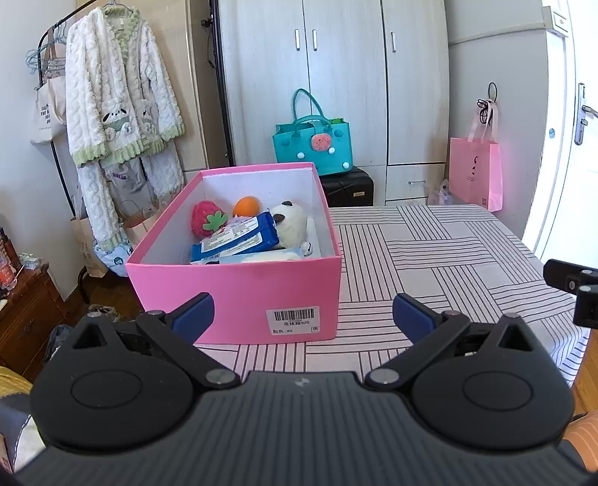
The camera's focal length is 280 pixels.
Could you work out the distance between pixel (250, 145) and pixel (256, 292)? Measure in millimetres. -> 1058 millimetres
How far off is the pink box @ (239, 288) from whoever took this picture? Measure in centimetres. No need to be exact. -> 24 centimetres
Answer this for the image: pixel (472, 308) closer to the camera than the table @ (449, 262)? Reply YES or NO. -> YES
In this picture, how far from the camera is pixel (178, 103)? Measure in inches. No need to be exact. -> 45 inches
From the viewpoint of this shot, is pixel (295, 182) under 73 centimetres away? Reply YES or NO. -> YES
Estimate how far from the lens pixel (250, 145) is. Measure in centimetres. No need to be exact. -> 119 centimetres
